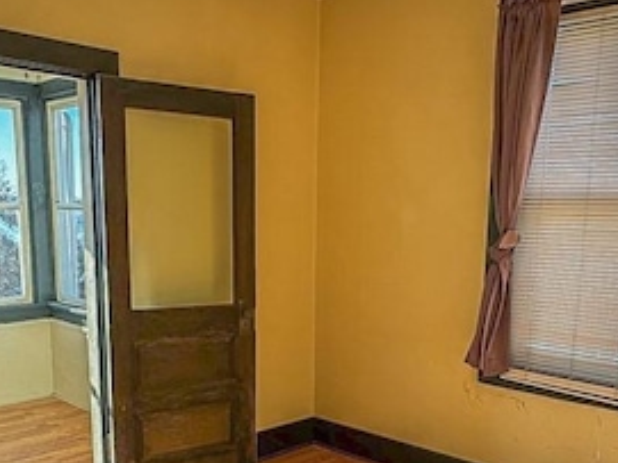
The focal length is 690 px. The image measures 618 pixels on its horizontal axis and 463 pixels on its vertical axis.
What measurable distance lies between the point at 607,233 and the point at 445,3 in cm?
146

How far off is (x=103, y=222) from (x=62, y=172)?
2284 millimetres

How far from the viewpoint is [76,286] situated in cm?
522

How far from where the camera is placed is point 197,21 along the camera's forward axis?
378cm

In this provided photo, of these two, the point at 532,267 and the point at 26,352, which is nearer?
the point at 532,267

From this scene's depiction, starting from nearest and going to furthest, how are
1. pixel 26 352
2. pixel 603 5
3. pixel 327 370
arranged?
pixel 603 5 → pixel 327 370 → pixel 26 352

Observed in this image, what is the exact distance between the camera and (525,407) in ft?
10.9

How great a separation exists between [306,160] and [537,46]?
1546 mm

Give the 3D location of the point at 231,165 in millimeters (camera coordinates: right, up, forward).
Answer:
(-399, 322, 3737)

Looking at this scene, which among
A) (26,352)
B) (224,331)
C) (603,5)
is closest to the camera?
(603,5)

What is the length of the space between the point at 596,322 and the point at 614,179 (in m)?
0.64

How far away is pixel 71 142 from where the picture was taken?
5205 millimetres

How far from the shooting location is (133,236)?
3.55m

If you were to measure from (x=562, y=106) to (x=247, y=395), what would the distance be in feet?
7.05

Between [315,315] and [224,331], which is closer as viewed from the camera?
[224,331]

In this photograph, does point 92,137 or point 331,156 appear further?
point 331,156

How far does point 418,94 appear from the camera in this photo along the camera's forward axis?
383 centimetres

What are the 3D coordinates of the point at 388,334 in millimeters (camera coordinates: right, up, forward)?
(468, -608, 3970)

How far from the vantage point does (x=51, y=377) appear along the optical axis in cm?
536

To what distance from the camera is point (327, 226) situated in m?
4.32

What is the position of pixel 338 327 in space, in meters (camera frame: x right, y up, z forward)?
(0.19, -0.61, 4.26)

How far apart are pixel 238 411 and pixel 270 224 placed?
3.66 ft

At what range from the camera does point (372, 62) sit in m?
4.07
